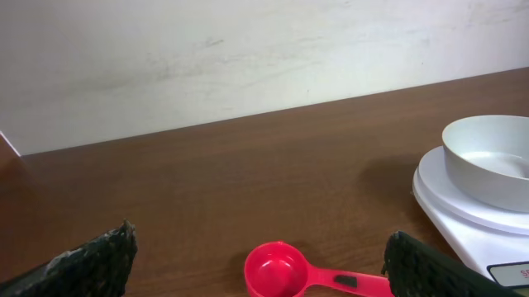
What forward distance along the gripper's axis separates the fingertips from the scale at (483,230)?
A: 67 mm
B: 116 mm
B

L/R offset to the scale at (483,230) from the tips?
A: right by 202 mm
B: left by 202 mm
A

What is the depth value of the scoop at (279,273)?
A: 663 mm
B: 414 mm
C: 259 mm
C

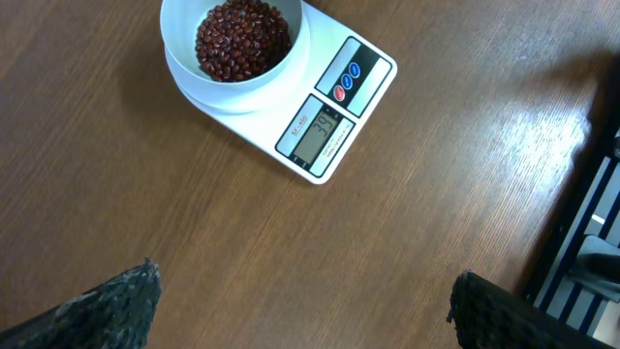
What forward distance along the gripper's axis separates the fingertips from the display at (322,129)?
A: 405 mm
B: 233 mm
B

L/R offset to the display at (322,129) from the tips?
Right by 12 mm.

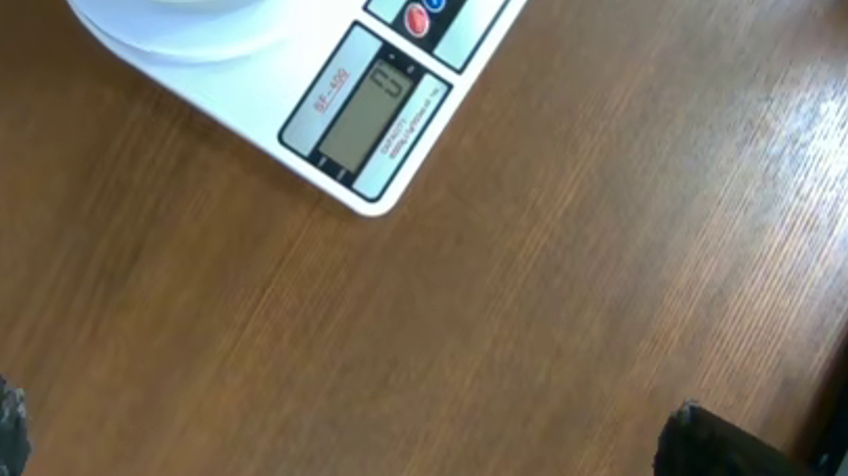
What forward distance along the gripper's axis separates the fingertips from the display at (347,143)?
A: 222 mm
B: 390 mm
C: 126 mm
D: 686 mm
A

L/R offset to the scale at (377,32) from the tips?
Right by 12 mm.

